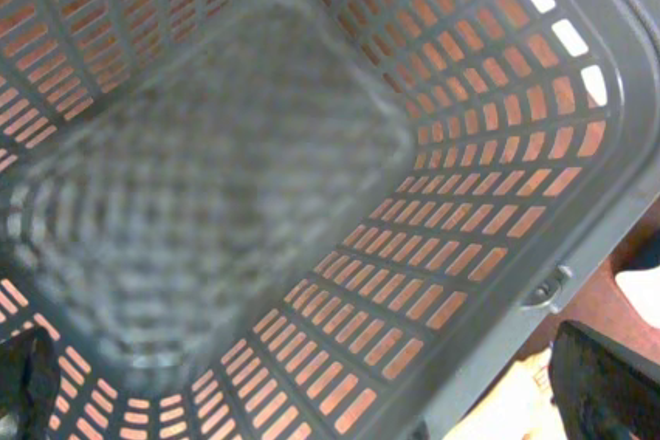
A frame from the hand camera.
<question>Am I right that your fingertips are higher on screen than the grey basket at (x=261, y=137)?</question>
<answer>No.</answer>
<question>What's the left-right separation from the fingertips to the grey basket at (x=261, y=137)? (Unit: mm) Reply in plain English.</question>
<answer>The side-to-side move that centers the gripper on the grey basket at (x=261, y=137) is 44 millimeters to the left.</answer>
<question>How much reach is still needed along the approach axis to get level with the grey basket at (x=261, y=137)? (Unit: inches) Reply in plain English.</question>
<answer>For the fingertips to be even with the grey basket at (x=261, y=137), the arm must advance 14.4 inches.</answer>
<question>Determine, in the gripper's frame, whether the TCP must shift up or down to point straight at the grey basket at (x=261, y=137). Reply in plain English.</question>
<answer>To aim directly at the grey basket at (x=261, y=137), the end effector must shift, in its own frame, down.</answer>
